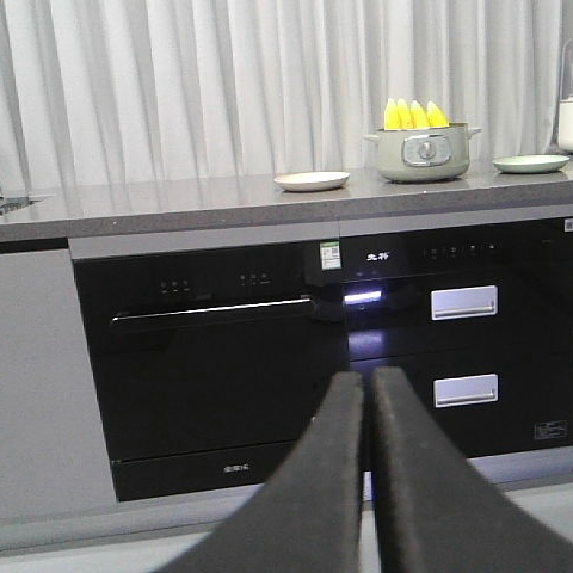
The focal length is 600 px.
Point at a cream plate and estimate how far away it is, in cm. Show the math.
Position in the image: (313, 180)
Opposite edges: (275, 182), (346, 182)
Apparent span = 346 - 275 = 71 px
Actual span ≈ 17.8 cm
Depth = focal length * actual span / apparent span = 600 * 17.8 / 71 = 150.4 cm
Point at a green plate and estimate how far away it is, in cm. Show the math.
Position in the image: (529, 165)
Opposite edges: (493, 164), (565, 164)
Apparent span = 565 - 493 = 72 px
Actual span ≈ 17.7 cm
Depth = focal length * actual span / apparent span = 600 * 17.7 / 72 = 147.5 cm
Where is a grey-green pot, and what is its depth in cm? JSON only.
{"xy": [420, 152], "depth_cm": 143.4}
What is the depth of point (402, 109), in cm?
159.5
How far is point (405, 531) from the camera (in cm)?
6.9
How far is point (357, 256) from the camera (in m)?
1.385
